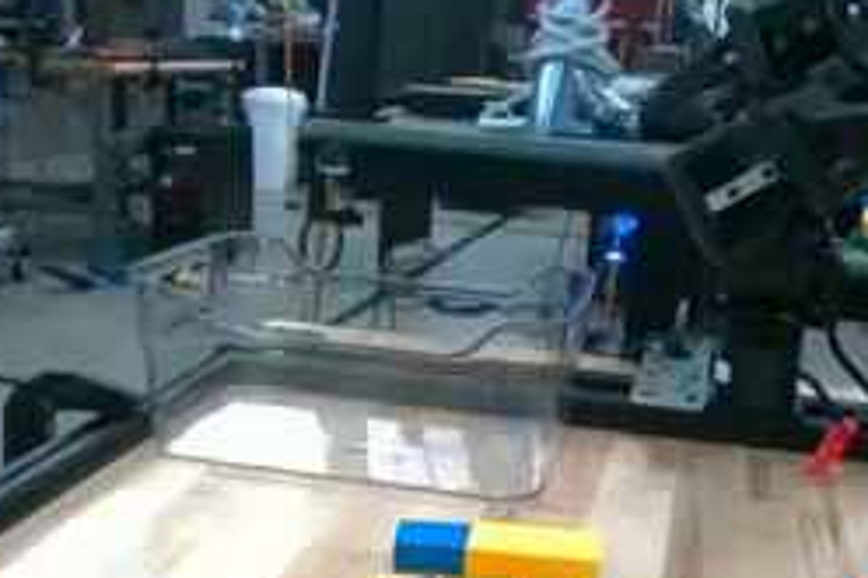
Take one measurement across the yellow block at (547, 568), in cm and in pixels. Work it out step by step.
Actual size ≈ 5.8 cm
Edges: (467, 560), (595, 574)
Size in the image = √((595 - 467)² + (574 - 560)²) = 129 px
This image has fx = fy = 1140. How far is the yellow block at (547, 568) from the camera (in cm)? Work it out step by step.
Depth = focal length × actual size / size in the image = 1140 × 5.8 / 129 = 51.3 cm
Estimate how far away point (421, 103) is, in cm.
135.1
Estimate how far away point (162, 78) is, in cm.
491.5
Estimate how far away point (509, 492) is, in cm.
64.7
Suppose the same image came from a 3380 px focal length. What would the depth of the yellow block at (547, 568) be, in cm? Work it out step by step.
Depth = focal length × actual size / size in the image = 3380 × 5.8 / 129 = 152.0 cm
